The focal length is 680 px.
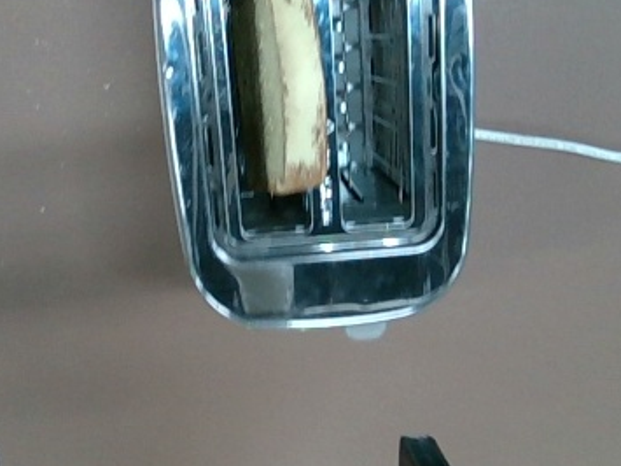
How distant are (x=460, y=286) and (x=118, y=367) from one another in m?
0.289

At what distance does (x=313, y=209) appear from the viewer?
1.149 ft

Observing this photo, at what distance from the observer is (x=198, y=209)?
13.57 inches

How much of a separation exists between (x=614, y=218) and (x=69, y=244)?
434mm

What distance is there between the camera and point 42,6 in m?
0.473

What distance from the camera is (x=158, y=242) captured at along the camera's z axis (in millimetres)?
530

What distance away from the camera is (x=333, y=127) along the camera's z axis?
340 millimetres

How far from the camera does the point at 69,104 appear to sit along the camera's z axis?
0.494 m

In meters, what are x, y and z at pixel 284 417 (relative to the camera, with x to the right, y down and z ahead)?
(-0.023, 0.157, 0.583)

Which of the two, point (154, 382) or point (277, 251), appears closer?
point (277, 251)

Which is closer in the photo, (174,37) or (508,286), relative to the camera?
(174,37)

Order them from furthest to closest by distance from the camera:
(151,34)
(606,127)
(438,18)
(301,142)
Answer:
1. (606,127)
2. (151,34)
3. (438,18)
4. (301,142)

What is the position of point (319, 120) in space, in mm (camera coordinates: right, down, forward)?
(3, -50, 300)

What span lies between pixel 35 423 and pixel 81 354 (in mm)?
77

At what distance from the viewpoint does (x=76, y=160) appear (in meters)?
0.506

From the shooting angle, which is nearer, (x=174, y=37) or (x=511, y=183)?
(x=174, y=37)

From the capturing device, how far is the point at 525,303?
57.3cm

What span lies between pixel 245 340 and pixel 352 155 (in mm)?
195

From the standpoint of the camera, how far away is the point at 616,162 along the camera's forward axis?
54.7 centimetres

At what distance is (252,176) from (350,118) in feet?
0.368

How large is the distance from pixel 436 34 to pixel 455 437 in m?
0.386

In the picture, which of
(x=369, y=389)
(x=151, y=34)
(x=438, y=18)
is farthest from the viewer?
(x=369, y=389)

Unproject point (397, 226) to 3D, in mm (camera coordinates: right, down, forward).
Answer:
(45, -4, 360)
